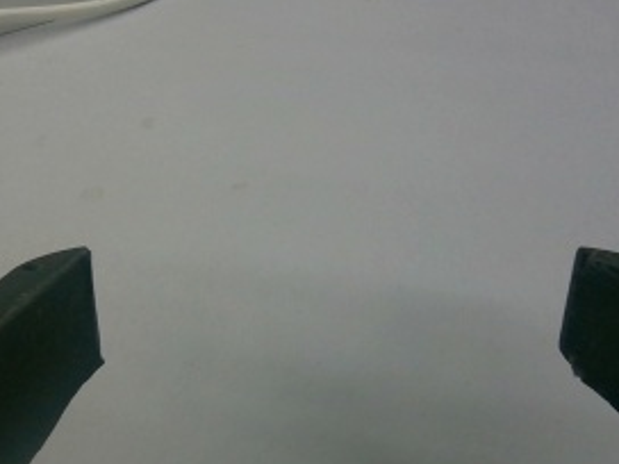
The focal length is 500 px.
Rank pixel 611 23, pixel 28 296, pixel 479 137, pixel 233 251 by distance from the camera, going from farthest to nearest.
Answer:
1. pixel 611 23
2. pixel 479 137
3. pixel 233 251
4. pixel 28 296

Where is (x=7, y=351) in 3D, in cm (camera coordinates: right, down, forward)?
(-4.1, 1.6, 6.4)

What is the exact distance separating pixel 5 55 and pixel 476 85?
243 millimetres

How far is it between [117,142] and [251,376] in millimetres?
124

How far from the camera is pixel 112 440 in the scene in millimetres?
137

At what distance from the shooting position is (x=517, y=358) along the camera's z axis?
0.492ft

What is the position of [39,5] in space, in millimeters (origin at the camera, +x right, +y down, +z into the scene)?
(-146, -123, 258)

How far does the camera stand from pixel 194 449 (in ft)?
0.446

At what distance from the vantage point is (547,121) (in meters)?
0.211

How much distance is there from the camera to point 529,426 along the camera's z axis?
0.138m

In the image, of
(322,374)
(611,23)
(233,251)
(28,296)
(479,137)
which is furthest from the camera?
(611,23)

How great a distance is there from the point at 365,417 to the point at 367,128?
0.120 m

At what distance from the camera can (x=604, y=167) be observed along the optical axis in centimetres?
19.4

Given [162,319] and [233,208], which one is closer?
[162,319]

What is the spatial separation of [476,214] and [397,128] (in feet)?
0.173

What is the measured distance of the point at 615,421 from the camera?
139mm

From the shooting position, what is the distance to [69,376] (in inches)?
3.13

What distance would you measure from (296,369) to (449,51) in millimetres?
174

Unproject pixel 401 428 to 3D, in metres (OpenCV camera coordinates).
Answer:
(0.025, 0.055, 0.138)

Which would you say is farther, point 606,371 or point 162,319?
point 162,319

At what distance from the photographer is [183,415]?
0.141m

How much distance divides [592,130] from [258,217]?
140 millimetres

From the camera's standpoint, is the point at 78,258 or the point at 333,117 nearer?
the point at 78,258
